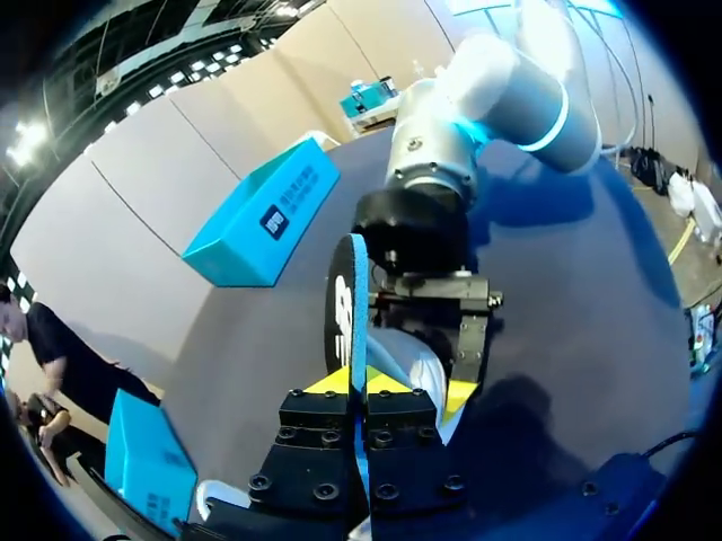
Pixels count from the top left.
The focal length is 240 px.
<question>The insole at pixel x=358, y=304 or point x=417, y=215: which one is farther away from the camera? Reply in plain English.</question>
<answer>Seen from the camera, of the insole at pixel x=358, y=304 and point x=417, y=215 the further one is point x=417, y=215.</answer>
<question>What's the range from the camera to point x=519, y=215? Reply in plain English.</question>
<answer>The range from the camera to point x=519, y=215 is 25.7 centimeters.</answer>
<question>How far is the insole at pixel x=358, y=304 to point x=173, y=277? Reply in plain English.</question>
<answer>The vector from the insole at pixel x=358, y=304 to point x=173, y=277 has a length of 156.9 centimeters.</answer>
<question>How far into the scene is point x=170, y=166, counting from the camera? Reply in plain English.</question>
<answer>Along the camera's viewing axis, point x=170, y=166 is 111.3 centimeters out.</answer>
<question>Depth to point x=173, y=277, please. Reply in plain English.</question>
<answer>The z-distance from the camera to point x=173, y=277 is 116.0 centimeters.</answer>
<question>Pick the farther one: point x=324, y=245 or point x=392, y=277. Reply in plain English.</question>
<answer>As for point x=324, y=245 and point x=392, y=277, the farther away is point x=324, y=245.</answer>
